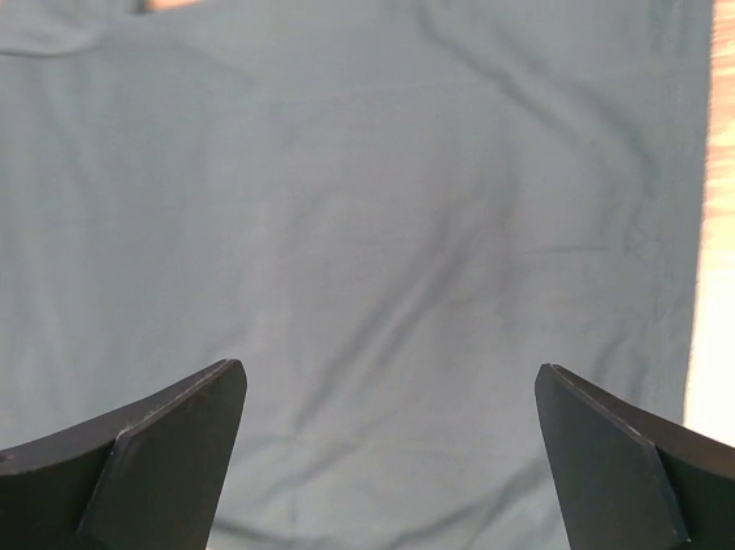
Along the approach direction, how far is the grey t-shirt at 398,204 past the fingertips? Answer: 187 millimeters along the approach axis.
